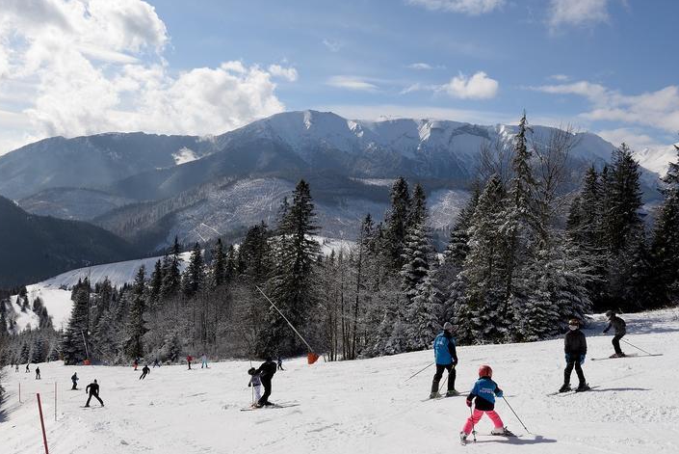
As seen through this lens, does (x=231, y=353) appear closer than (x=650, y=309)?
No

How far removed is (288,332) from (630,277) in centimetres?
2859

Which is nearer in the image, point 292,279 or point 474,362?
point 474,362

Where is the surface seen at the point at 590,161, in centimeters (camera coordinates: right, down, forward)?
(2040, -531, 4282)

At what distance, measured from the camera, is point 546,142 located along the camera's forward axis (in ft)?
105

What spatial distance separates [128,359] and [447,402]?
69.2 metres

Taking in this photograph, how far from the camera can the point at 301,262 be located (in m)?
47.4

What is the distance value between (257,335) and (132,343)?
105 feet

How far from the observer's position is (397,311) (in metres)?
39.4

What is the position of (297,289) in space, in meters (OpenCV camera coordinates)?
(-3.68, 5.45, 47.32)

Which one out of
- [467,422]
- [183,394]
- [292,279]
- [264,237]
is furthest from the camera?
[264,237]

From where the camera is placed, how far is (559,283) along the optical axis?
2746 cm

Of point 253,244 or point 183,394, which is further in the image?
point 253,244

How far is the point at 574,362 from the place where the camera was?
13.0 metres

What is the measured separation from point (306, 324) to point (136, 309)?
3612cm

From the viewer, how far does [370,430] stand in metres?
12.4

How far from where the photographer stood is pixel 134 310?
74.8 m

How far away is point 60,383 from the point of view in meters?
50.1

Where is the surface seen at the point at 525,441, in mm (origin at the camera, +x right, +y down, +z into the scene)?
(3411, 3935, 9924)

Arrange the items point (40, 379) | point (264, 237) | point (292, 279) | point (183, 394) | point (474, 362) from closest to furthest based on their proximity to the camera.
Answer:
point (474, 362) < point (183, 394) < point (292, 279) < point (40, 379) < point (264, 237)

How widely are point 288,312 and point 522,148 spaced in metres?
25.5

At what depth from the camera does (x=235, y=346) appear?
6381 centimetres

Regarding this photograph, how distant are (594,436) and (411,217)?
128ft
